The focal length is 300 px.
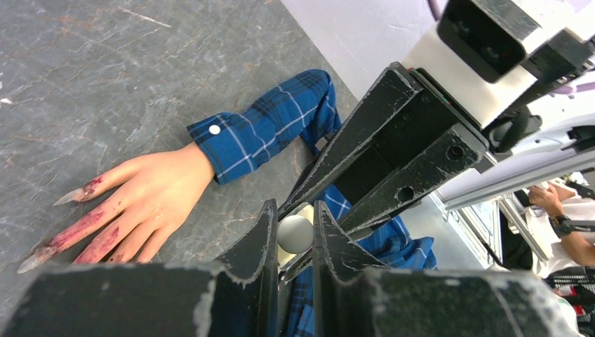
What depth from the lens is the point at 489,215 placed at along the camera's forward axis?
3.404ft

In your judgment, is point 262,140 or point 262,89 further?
point 262,89

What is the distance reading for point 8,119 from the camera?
0.919 feet

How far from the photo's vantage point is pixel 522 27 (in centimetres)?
12.1

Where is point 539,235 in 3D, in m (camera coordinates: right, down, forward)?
(0.956, 0.266, 1.208)

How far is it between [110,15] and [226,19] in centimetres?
20.6

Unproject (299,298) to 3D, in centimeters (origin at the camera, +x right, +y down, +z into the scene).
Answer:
(-0.4, 16.6, 39.0)

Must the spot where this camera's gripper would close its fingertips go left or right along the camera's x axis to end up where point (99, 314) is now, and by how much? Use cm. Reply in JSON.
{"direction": "left", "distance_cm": 1.9}

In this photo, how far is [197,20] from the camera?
0.497 meters

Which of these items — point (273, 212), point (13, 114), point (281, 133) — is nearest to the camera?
point (273, 212)

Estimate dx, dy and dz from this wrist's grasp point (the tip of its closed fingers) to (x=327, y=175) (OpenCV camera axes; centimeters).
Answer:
(1.6, -1.5, 2.2)

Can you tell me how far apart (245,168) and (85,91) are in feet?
0.644

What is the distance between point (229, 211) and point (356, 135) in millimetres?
265

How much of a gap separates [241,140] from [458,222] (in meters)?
0.720

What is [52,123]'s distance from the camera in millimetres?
302

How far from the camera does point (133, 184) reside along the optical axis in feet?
0.975

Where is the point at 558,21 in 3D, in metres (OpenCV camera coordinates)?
(0.104, -0.060, 0.122)

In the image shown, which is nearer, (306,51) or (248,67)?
(248,67)

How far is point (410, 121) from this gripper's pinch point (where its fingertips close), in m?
0.082

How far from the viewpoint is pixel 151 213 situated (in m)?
0.296

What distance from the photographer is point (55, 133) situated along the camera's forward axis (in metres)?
0.300

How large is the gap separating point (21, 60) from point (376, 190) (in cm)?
37.7

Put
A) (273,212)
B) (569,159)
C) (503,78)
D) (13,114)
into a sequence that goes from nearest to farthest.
(273,212)
(503,78)
(13,114)
(569,159)

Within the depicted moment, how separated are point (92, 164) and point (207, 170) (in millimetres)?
114

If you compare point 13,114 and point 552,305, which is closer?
point 552,305

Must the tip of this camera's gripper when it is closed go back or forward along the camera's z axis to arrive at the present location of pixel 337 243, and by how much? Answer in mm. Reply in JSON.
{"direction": "back", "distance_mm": 58}

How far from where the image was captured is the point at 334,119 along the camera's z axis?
54.5 centimetres
